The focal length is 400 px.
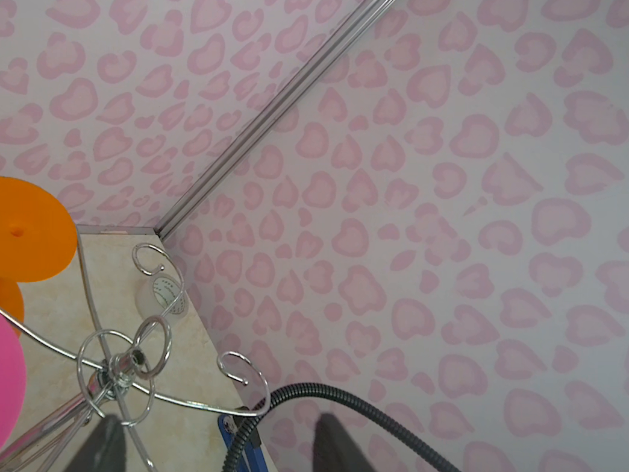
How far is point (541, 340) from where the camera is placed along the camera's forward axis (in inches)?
29.24

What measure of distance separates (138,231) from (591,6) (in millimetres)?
895

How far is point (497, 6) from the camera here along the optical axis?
74.9 cm

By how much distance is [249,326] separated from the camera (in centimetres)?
90.2

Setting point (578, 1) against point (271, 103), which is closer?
point (578, 1)

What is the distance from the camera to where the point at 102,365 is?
0.745 ft

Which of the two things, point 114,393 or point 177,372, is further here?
point 177,372

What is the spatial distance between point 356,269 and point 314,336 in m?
0.16

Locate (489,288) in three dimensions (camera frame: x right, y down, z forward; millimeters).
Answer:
(272, 77, 763)

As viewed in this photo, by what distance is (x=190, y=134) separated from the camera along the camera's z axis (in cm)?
75.2

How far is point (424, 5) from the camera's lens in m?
0.78

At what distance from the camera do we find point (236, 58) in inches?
26.55

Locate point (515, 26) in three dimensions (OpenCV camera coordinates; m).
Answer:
(0.316, -0.324, 0.744)

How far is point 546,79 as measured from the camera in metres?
0.73

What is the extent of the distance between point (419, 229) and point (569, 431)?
1.118 feet

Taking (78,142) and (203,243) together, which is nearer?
(78,142)

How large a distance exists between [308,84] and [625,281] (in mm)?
578

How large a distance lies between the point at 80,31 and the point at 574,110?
0.73 meters

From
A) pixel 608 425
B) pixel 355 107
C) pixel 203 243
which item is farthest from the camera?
pixel 203 243

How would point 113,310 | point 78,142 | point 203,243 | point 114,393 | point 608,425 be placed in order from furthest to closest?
point 203,243, point 608,425, point 113,310, point 78,142, point 114,393

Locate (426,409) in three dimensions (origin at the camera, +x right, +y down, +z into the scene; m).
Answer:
(0.179, 0.279, 0.792)

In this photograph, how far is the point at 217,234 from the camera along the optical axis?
93.0cm

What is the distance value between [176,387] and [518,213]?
632mm
